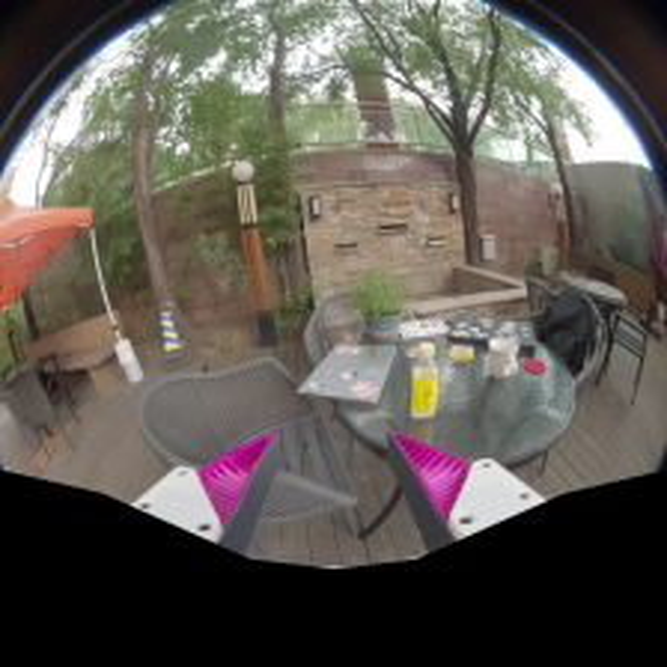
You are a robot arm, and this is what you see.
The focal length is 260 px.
| nearer to lens (the surface at 317,257 / the yellow bottle at 427,382) | yellow bottle at 427,382 |
| farther from lens, the tray at 349,373 or the surface at 433,230 | surface at 433,230 |
| the surface at 507,245 depth (from camera) (m) | 3.66 |
